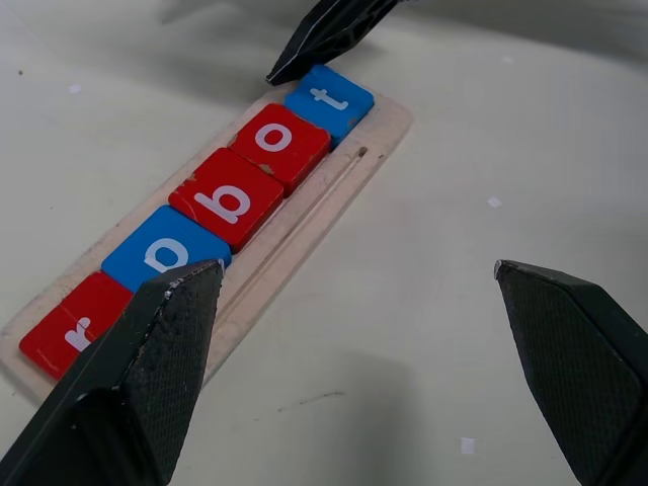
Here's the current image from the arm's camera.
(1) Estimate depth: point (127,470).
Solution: 0.061 meters
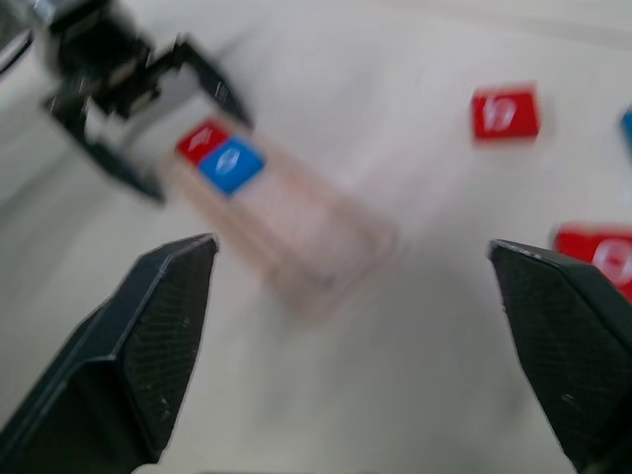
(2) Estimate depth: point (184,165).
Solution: 0.248 meters
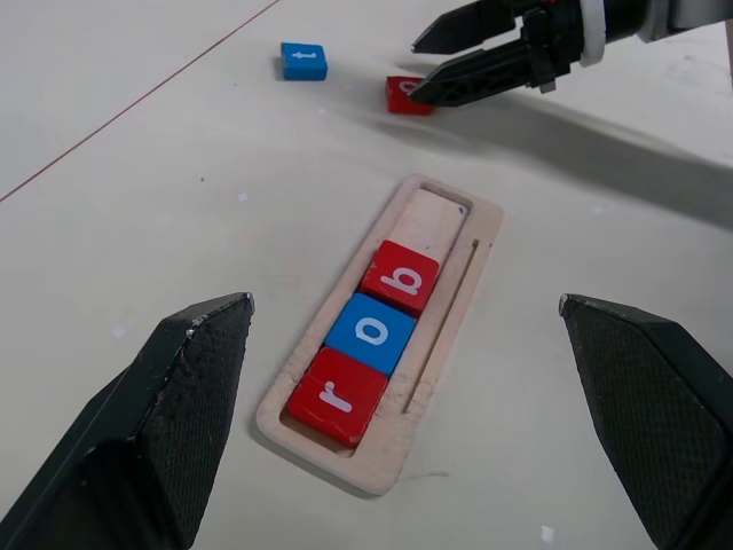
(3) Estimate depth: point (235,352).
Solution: 0.092 meters
